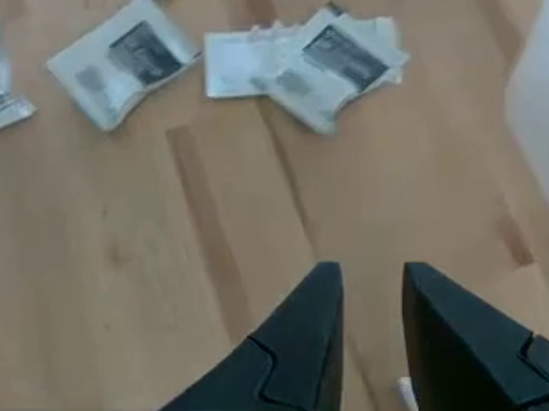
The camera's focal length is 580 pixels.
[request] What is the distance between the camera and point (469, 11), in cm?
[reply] 28 cm
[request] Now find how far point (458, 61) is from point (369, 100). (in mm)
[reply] 49 mm
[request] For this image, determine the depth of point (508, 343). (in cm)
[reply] 7 cm
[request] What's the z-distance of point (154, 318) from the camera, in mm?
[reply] 242 mm
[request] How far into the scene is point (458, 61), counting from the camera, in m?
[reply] 0.27 m
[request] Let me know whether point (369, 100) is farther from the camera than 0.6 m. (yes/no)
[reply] no
